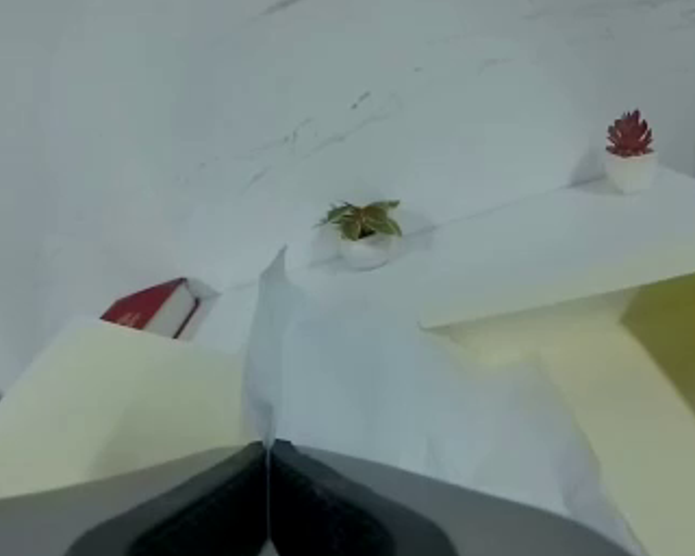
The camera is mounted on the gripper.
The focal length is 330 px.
Question: Compute the depth of the spot at column 550, row 140 in camera coordinates.
Answer: Estimated at 36.2 cm.

Question: Report the depth value at the spot at column 242, row 42.
Answer: Estimated at 30.5 cm.

Question: What depth does the camera see the spot at column 87, row 46 at?
Answer: That's 28.1 cm.

Question: distance from camera to the spot at column 381, row 120?
Answer: Roughly 35.4 cm from the viewpoint.

Question: Report the depth value at the spot at column 322, row 59.
Answer: 32.0 cm, roughly.

Question: What depth would a depth sensor at the camera report for the spot at column 446, row 209?
Answer: The camera is 40.5 cm from the spot at column 446, row 209.

Question: What's the range from the camera to the spot at column 220, row 131?
Answer: The spot at column 220, row 131 sits about 35.2 cm away.

